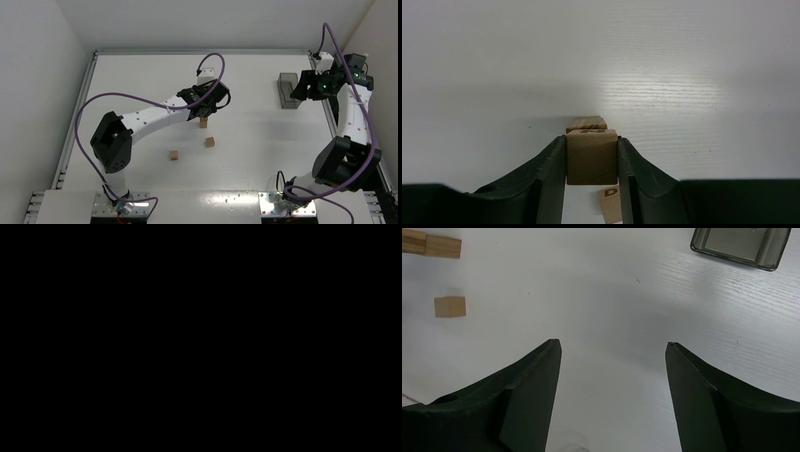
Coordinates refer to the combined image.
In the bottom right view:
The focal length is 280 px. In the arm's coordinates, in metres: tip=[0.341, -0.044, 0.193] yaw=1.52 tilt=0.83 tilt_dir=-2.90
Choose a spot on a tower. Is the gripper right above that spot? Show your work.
Tower: pixel (432, 245)
Going straight down, the gripper lands at: (662, 313)
Gap right in the picture ≈ -0.312 m
Gap up in the picture ≈ 0.092 m
Picture right, in the arm's axes = (cos(yaw), sin(yaw)) = (cos(1.52), sin(1.52)) = (0.051, 0.999)
Picture up, in the arm's axes = (-sin(yaw), cos(yaw)) = (-0.999, 0.051)
Move = gap right × picture right + gap up × picture up = -0.312 × (0.051, 0.999) + 0.092 × (-0.999, 0.051) = (-0.108, -0.307) m
New position = tip + move = (0.341, -0.044) + (-0.108, -0.307) = (0.233, -0.351) m
Distance to move = √((-0.108)² + (-0.307)²) = 0.325 m
Lined up (within 0.02 m)? 0.325 ≥ 0.02, so no
